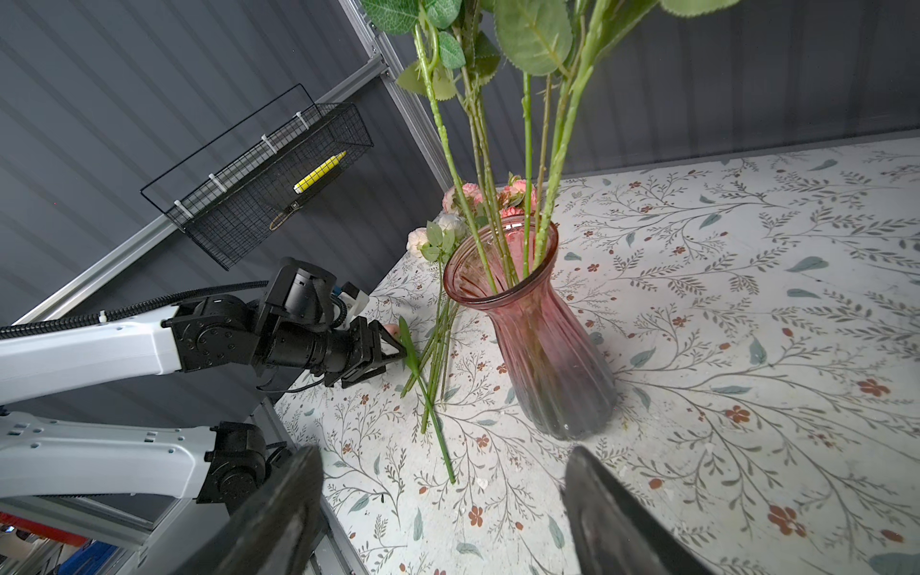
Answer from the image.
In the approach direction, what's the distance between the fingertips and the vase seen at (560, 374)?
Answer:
That'd be 6.2 in.
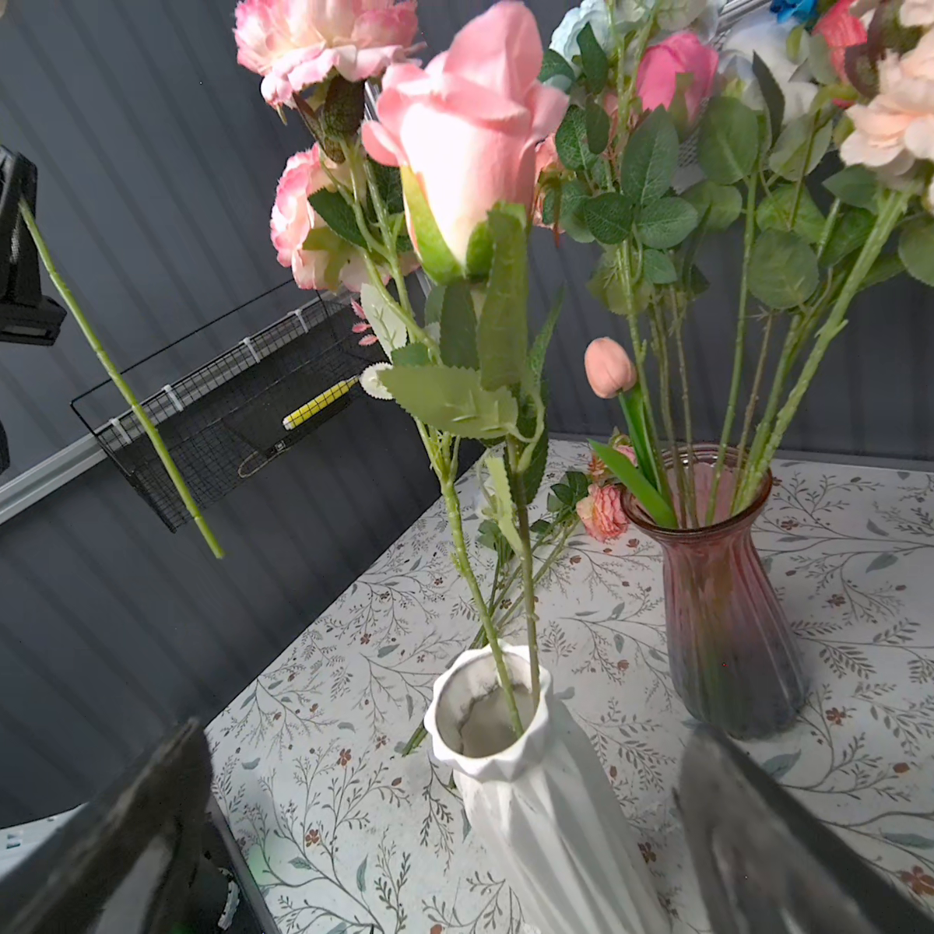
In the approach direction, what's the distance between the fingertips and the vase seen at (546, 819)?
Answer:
That'd be 3.6 in.
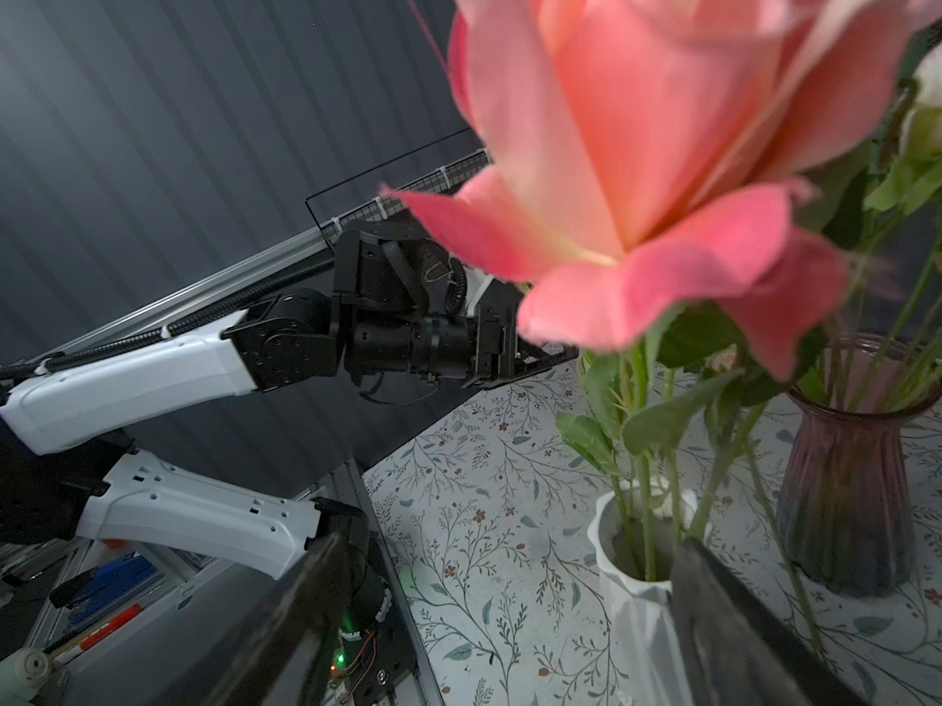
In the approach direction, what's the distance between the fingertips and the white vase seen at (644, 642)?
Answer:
That'd be 3.0 in.
